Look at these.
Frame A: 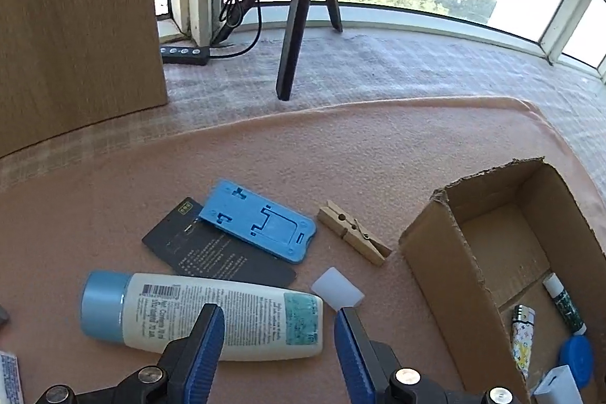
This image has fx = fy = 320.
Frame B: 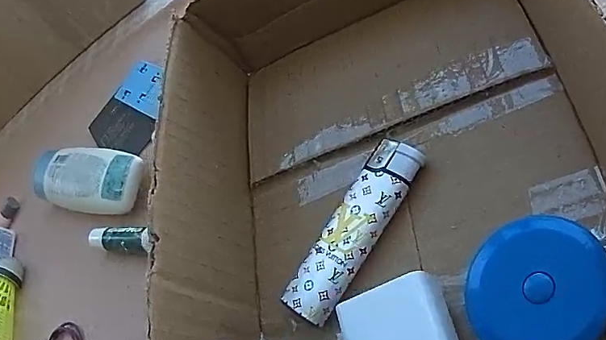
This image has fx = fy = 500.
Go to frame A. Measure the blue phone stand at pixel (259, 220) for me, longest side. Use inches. It's 3.1 in long.
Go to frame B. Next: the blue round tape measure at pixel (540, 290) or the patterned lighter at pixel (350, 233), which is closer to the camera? That would be the blue round tape measure.
